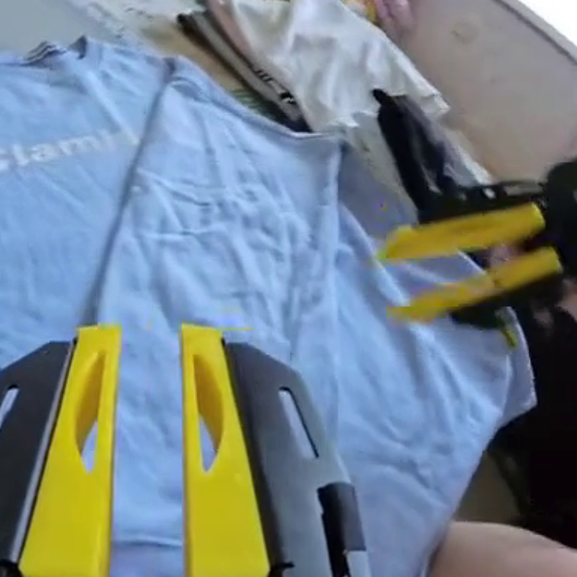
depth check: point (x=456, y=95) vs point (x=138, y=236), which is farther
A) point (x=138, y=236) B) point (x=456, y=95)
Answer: B) point (x=456, y=95)
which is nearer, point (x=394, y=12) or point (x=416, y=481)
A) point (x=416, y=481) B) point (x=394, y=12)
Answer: A) point (x=416, y=481)
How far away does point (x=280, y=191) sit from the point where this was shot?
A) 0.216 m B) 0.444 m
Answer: B) 0.444 m
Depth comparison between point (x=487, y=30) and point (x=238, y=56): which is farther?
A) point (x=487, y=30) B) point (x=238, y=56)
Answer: A) point (x=487, y=30)
